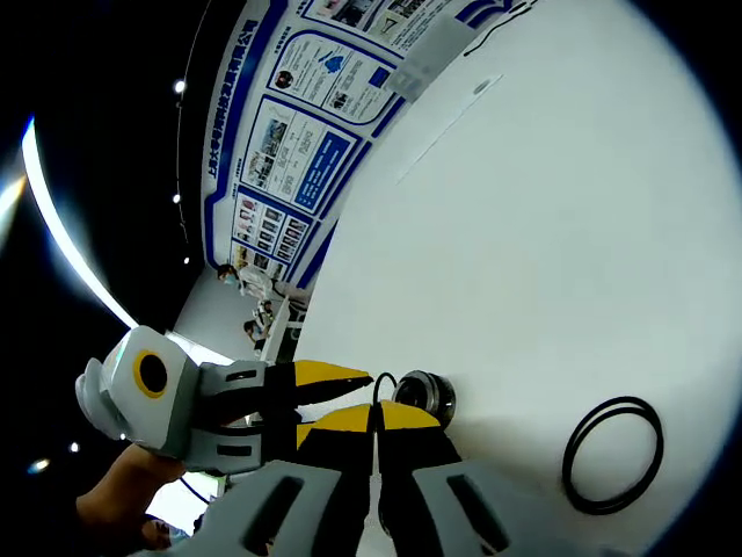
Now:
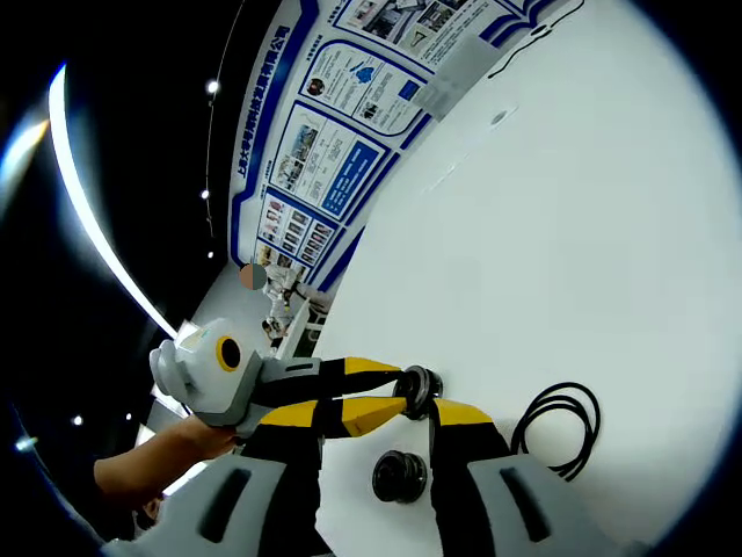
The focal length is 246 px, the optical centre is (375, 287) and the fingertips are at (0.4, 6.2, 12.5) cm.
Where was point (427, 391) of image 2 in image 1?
[438, 400]
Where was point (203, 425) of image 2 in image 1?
[151, 456]
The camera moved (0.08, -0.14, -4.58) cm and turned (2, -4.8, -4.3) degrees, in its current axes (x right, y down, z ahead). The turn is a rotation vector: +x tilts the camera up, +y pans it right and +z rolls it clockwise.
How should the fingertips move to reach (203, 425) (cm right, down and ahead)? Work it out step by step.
In image 1: (151, 456)
Lens distortion: too large to triangulate
Depth by eye ≈ 15.2 cm
Right of the camera ≈ -15.3 cm
Down from the camera ≈ 12.2 cm
Offset = (right, down, depth) − fingertips = (-15.3, 12.2, 15.2) − (0.4, 6.2, 12.5) = (-15.7, 6.0, 2.7) cm
Is that point where the fingertips would close? no
